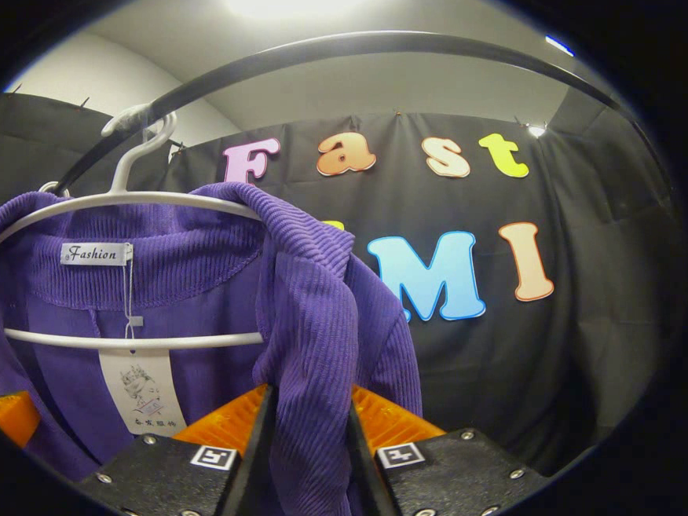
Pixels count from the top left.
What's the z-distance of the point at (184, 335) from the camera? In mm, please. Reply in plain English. Measured from the camera, the point at (184, 335) is 127 mm away.
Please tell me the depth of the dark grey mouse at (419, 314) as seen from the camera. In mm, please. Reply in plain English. I'd need a view that shows the dark grey mouse, and this one doesn't.
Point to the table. The camera can't see the table from here.
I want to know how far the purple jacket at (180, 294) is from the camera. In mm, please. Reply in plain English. The estimated depth of the purple jacket at (180, 294) from the camera is 132 mm.
